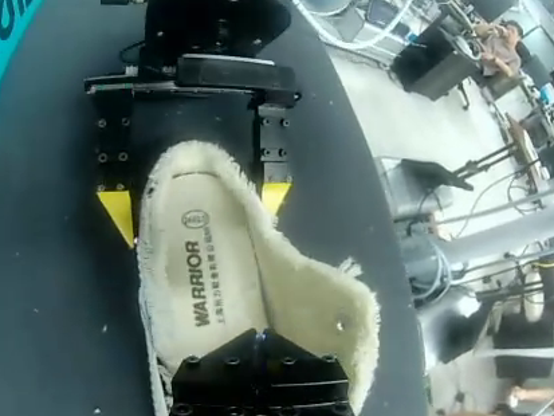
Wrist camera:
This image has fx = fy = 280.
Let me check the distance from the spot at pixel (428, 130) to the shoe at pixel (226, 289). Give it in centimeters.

around 212.1cm

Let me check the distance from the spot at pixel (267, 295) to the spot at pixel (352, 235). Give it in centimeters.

around 11.5cm

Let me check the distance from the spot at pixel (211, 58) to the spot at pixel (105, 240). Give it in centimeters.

around 13.6cm

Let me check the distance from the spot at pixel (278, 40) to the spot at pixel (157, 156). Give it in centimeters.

around 22.1cm

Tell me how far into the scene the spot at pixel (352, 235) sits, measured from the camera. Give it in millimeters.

around 248mm

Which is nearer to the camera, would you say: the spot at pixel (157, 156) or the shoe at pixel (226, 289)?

the shoe at pixel (226, 289)

